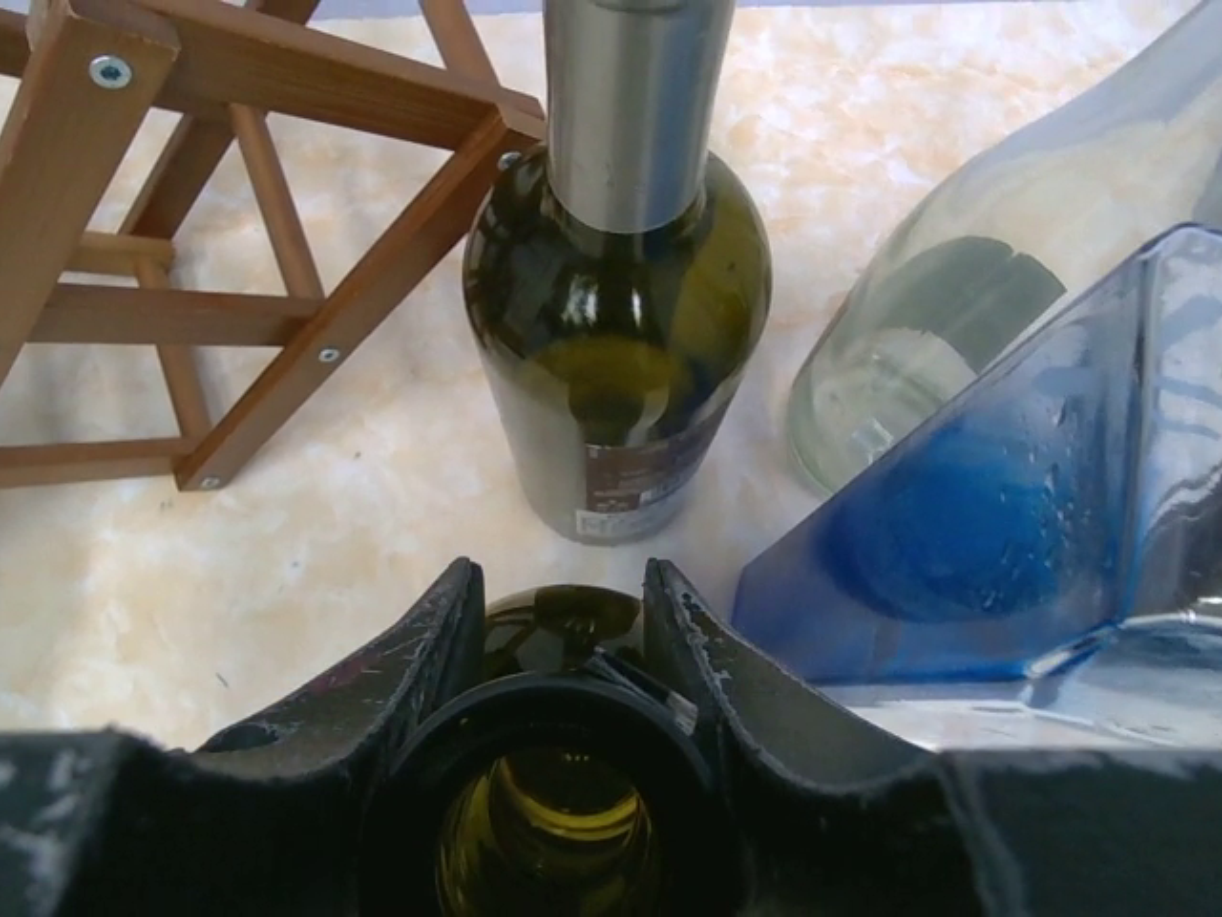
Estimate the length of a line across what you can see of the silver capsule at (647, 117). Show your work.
Real span: about 2.6 cm
Edges: (548, 117), (711, 117)
Span in the image = 711 - 548 = 163 px
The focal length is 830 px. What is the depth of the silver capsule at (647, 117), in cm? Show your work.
Distance = focal length * real span / span in the image = 830 * 2.6 / 163 = 13.2 cm
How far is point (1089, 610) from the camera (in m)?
0.091
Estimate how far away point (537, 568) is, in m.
0.359
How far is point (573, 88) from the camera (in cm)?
12.5
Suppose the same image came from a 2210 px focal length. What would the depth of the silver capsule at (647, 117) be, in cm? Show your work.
Distance = focal length * real span / span in the image = 2210 * 2.6 / 163 = 35.3 cm
